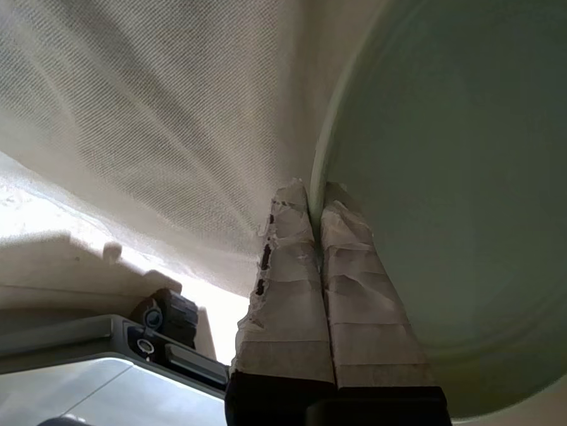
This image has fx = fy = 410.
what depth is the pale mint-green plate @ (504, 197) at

18 cm

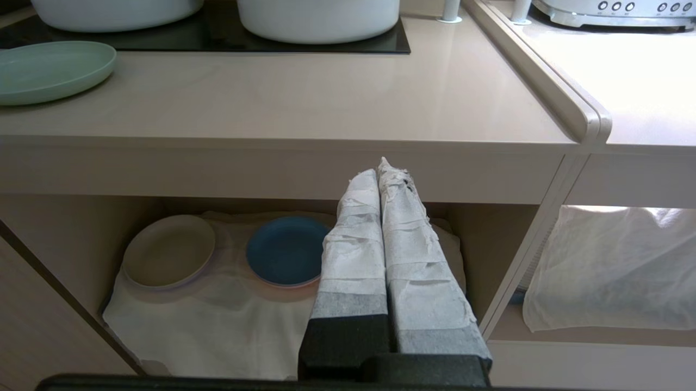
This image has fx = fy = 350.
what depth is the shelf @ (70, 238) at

63 cm

